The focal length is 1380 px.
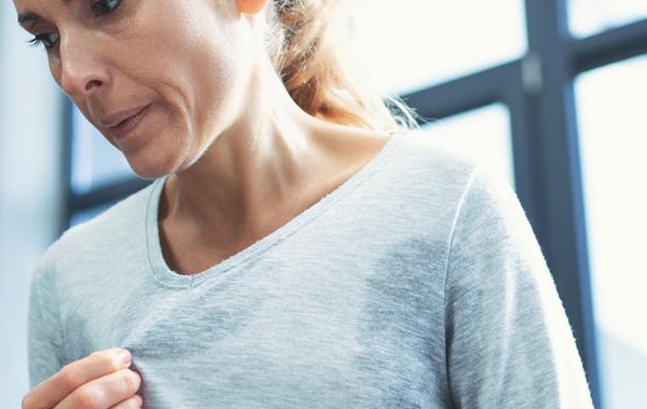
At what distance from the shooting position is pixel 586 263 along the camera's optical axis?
3.26 metres

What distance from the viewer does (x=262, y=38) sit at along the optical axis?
135 centimetres

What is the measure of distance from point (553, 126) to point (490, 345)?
237cm

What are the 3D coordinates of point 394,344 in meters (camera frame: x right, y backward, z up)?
(0.06, -1.13, -0.12)

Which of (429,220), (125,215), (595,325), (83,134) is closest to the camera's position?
(429,220)

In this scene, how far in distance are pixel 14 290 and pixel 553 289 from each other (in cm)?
322

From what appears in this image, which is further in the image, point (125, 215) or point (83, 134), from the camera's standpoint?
point (83, 134)

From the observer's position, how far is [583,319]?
321cm

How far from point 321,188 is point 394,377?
223 mm

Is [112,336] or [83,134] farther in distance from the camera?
[83,134]

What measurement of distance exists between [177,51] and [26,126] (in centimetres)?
329

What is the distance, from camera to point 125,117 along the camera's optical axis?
1.18 metres

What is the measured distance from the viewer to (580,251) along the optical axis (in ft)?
10.7

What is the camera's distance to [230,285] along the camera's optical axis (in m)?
1.18

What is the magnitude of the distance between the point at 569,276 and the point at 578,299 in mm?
57

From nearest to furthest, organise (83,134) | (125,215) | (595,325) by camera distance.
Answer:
(125,215), (595,325), (83,134)

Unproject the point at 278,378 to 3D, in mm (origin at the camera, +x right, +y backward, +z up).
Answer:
(-37, -1121, -142)

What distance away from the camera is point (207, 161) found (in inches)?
50.4

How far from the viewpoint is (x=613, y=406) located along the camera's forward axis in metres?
3.15

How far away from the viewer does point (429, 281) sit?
3.76 feet

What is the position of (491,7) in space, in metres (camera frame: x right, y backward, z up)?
(0.45, -3.71, 0.53)

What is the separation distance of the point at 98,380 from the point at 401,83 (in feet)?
9.26

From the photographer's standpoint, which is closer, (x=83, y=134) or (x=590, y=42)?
(x=590, y=42)
